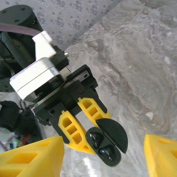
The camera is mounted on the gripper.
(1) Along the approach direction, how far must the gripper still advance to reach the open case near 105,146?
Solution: 4.6 centimetres ahead.
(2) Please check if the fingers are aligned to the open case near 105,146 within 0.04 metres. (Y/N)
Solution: N
